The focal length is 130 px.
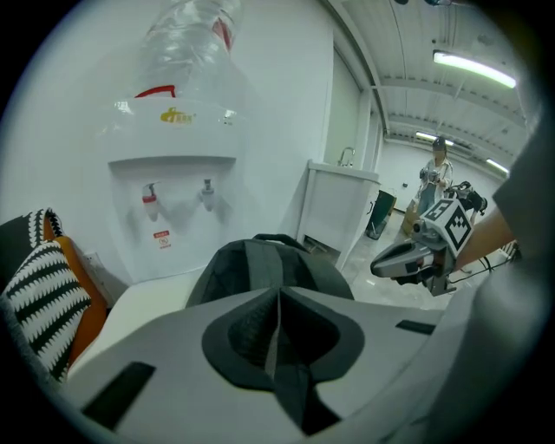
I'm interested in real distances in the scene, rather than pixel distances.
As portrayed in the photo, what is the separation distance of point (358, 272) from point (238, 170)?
1.242 m

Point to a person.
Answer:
(434, 169)

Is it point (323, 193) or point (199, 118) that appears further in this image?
point (323, 193)

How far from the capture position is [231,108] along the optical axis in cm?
46.6

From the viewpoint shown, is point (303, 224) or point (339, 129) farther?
point (339, 129)

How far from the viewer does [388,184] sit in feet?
13.212

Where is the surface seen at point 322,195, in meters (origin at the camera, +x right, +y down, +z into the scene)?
(0.356, -0.190, 0.983)

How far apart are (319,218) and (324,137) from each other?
0.743 meters

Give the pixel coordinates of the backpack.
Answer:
[259,265]

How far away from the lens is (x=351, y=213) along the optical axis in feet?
2.778

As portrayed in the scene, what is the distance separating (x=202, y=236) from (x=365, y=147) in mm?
3137

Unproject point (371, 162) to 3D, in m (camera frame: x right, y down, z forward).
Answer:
(2.492, -1.506, 2.832)

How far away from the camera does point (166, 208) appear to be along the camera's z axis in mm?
213

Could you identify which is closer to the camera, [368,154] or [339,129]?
[339,129]

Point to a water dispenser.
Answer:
[173, 200]

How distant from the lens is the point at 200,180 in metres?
0.240

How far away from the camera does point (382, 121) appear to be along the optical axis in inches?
118.82

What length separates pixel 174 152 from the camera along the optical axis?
0.590ft

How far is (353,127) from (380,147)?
2.699 metres

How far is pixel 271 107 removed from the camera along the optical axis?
1.952 ft
